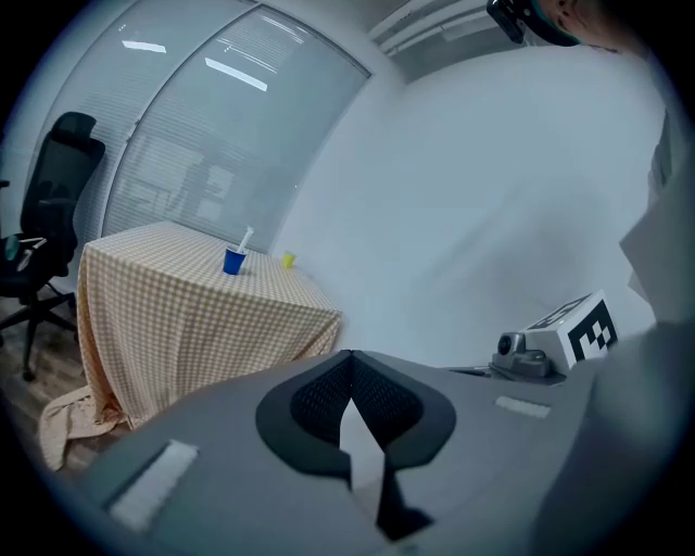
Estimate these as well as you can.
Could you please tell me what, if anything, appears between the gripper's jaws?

A flat, pale, pointed piece appears between the dark jaws, though it's unclear what it is.

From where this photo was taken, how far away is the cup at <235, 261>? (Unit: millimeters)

433 mm.

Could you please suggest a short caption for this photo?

Fisheye gripper view of an office room

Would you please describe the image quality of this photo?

The photo has strong fisheye distortion with dark corners, a cool bluish tint and a slightly soft look.

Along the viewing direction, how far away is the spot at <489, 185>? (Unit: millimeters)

368 mm.

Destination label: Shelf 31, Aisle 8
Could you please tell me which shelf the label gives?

Shelf 31

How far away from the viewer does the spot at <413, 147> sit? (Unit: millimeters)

569 mm.

